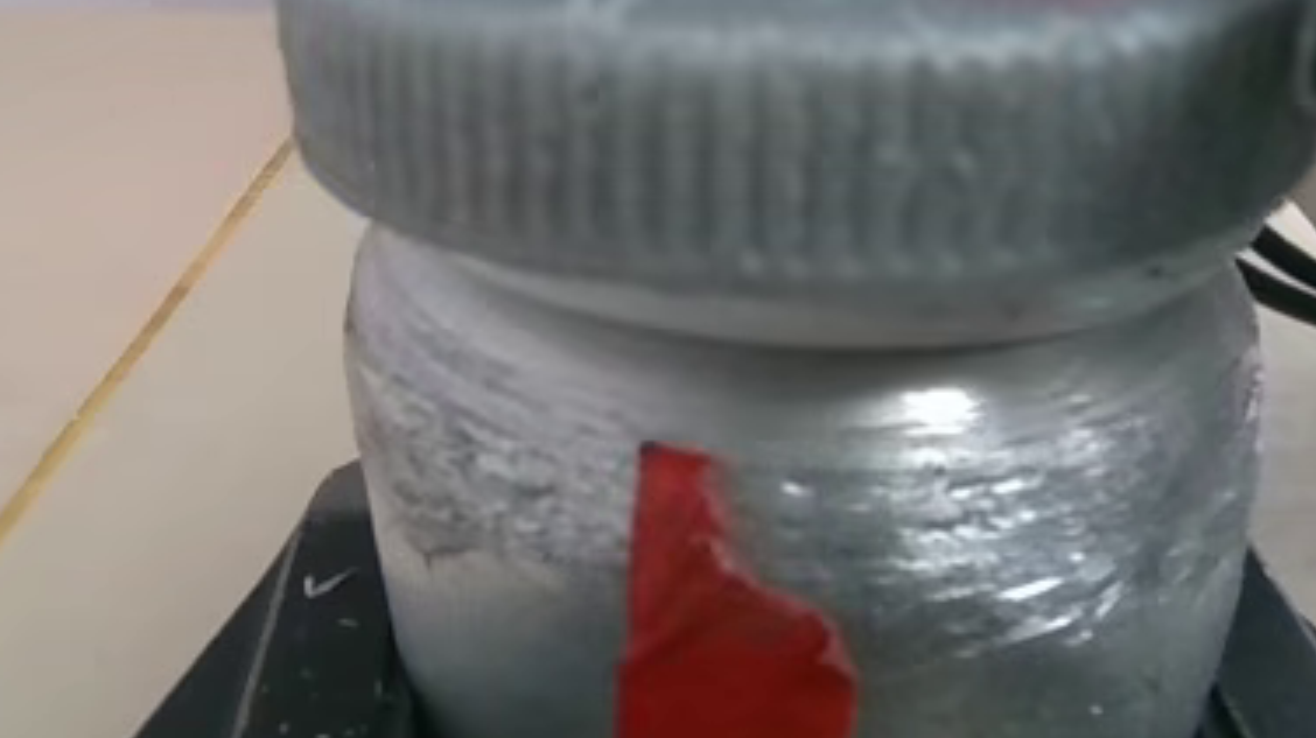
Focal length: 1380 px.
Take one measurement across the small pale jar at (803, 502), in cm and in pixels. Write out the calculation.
Physical size ~ 4.0 cm
Edge pixels: (373, 516), (1252, 489)
Size in pixels = sqrt((1252 - 373)**2 + (516 - 489)**2) = 879 px
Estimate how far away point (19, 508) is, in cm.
33.1
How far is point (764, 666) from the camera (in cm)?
5.5
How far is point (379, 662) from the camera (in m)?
0.067
